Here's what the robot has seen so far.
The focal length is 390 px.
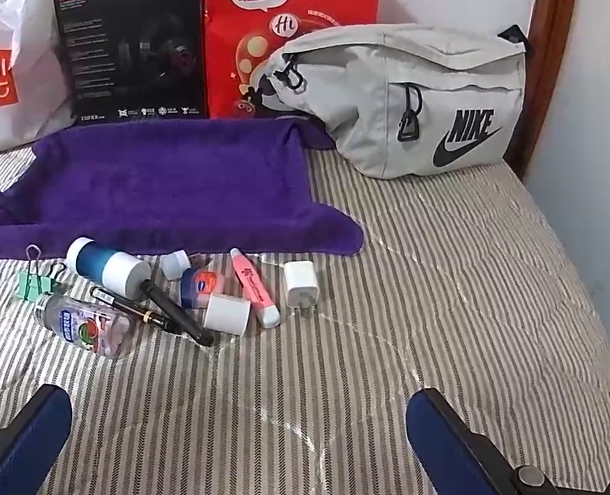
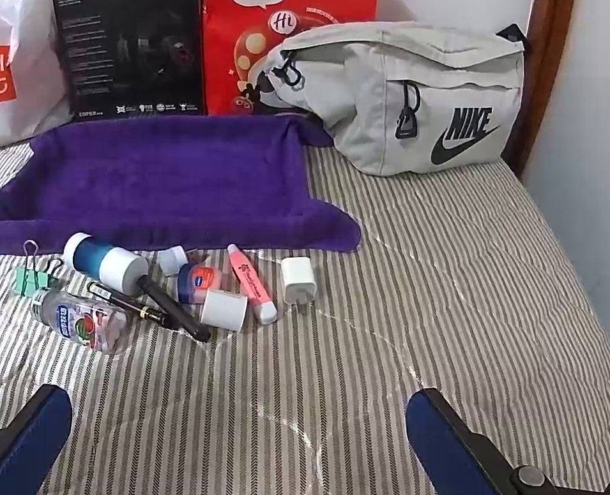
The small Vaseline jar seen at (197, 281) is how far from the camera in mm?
approximately 308 mm
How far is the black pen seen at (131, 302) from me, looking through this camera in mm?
approximately 285 mm
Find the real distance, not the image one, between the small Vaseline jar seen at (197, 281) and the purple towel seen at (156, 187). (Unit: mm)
approximately 162 mm
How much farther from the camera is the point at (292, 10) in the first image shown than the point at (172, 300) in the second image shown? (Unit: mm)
142 mm
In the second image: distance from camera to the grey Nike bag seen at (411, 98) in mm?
approximately 408 mm
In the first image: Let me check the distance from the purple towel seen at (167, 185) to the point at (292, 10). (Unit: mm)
approximately 274 mm
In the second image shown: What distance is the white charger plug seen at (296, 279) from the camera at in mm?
approximately 313 mm
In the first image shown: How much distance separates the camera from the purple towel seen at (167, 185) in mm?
approximately 423 mm
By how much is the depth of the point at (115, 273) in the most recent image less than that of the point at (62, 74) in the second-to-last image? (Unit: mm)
174 mm
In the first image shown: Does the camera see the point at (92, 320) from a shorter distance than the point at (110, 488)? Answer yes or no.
no
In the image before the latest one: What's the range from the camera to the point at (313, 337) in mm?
approximately 305 mm
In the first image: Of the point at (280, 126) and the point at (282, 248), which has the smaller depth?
the point at (282, 248)
